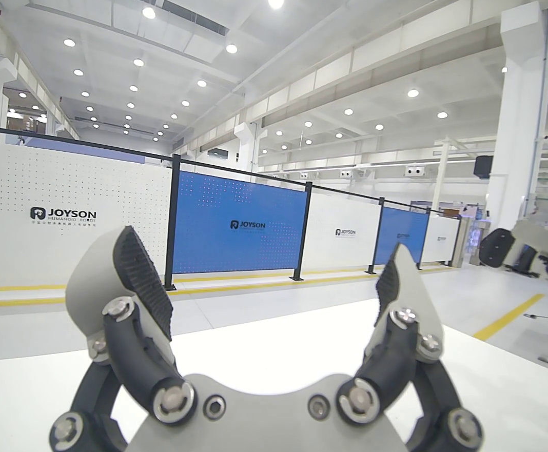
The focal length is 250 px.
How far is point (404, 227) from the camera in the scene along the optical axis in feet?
13.382

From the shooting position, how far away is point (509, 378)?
1.436 feet

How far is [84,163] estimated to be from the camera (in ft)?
5.688

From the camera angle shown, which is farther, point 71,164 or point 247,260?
point 247,260

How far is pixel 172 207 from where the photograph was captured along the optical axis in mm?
2096

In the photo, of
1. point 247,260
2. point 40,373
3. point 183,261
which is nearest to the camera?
point 40,373

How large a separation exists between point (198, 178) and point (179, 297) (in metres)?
1.040

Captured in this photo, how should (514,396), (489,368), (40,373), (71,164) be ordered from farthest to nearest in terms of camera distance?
(71,164) → (489,368) → (514,396) → (40,373)

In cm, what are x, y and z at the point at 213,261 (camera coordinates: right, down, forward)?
(-58.1, 34.1, 235.5)

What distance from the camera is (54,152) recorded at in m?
1.629

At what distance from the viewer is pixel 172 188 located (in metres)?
2.078

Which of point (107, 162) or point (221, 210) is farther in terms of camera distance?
point (221, 210)

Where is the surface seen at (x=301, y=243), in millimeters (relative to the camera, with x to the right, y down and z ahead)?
(327, 216, 2941)

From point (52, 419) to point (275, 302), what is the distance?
1.958 meters

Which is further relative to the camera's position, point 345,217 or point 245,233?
point 345,217

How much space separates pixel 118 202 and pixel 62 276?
2.254 ft

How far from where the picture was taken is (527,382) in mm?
425

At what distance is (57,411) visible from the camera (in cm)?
26.9

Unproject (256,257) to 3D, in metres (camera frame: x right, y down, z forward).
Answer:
(-0.185, 0.341, 2.624)

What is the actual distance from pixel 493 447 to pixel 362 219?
337.5cm

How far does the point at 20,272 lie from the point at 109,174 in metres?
0.923

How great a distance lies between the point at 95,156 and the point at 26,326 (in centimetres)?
119.8

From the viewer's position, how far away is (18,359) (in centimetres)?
33.6
